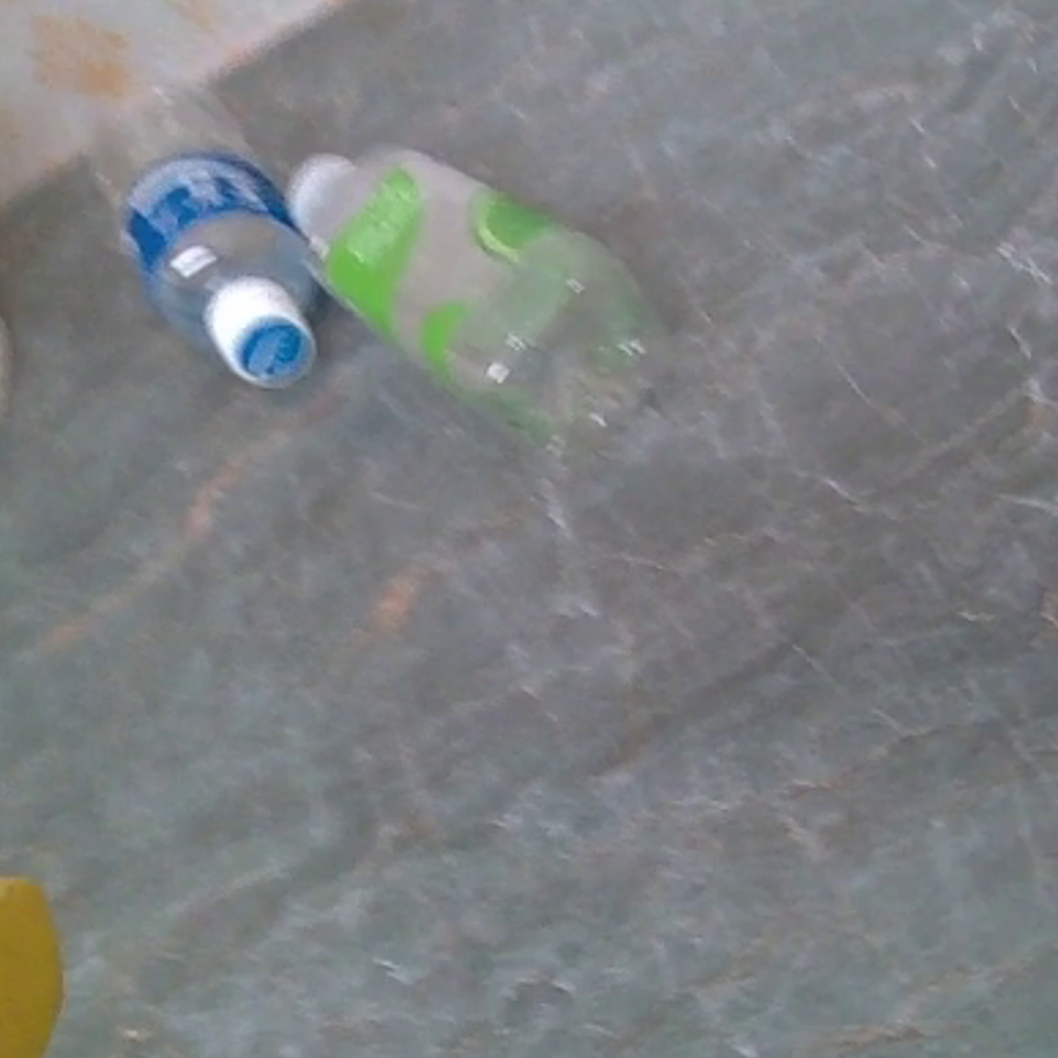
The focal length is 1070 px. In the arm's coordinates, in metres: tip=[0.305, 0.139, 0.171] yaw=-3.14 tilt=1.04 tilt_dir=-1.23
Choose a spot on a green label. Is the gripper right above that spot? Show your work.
Green label: pixel (375, 241)
Where the gripper would land: (966, 1025)
Offset right in the picture ≈ -0.125 m
Offset up in the picture ≈ 0.215 m
Picture right, in the arm's axes = (cos(yaw), sin(yaw)) = (cos(-3.14), sin(-3.14)) = (-1.000, -0.002)
Picture up, in the arm's axes = (-sin(yaw), cos(yaw)) = (0.002, -1.000)
Move = offset right · picture right + offset up · picture up = -0.125 · (-1.000, -0.002) + 0.215 · (0.002, -1.000) = (0.125, -0.215) m
Goal = tip + move = (0.305, 0.139) + (0.125, -0.215) = (0.430, -0.076) m
Length of the move = √(0.125² + (-0.215)²) = 0.249 m
Lined up (within 0.02 m)? 0.249 ≥ 0.02, so no
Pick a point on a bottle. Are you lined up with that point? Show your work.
Bottle: pixel (498, 296)
Where the gripper would land: (966, 1025)
Offset right in the picture ≈ -0.081 m
Offset up in the picture ≈ 0.178 m
Picture right, in the arm's axes = (cos(yaw), sin(yaw)) = (cos(-3.14), sin(-3.14)) = (-1.000, -0.002)
Picture up, in the arm's axes = (-sin(yaw), cos(yaw)) = (0.002, -1.000)
Move = offset right · picture right + offset up · picture up = -0.081 · (-1.000, -0.002) + 0.178 · (0.002, -1.000) = (0.081, -0.178) m
Goal = tip + move = (0.305, 0.139) + (0.081, -0.178) = (0.386, -0.039) m
Length of the move = √(0.081² + (-0.178)²) = 0.196 m
Lined up (within 0.02 m)? 0.196 ≥ 0.02, so no
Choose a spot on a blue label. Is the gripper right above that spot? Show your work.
Blue label: pixel (181, 192)
Where the gripper would land: (966, 1025)
Offset right in the picture ≈ -0.217 m
Offset up in the picture ≈ 0.277 m
Picture right, in the arm's axes = (cos(yaw), sin(yaw)) = (cos(-3.14), sin(-3.14)) = (-1.000, -0.002)
Picture up, in the arm's axes = (-sin(yaw), cos(yaw)) = (0.002, -1.000)
Move = offset right · picture right + offset up · picture up = -0.217 · (-1.000, -0.002) + 0.277 · (0.002, -1.000) = (0.218, -0.277) m
Goal = tip + move = (0.305, 0.139) + (0.218, -0.277) = (0.523, -0.138) m
Length of the move = √(0.218² + (-0.277)²) = 0.352 m
Lined up (within 0.02 m)? 0.352 ≥ 0.02, so no
